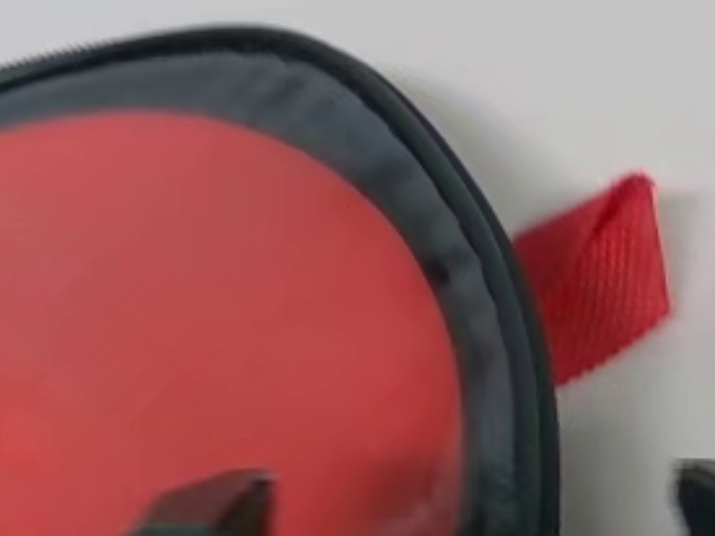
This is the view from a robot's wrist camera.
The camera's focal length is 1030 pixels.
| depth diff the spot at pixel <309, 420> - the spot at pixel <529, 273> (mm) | -22 |
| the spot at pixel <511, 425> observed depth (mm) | 116 |
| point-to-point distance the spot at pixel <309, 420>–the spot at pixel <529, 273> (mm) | 43 |
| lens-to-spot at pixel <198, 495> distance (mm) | 96 |
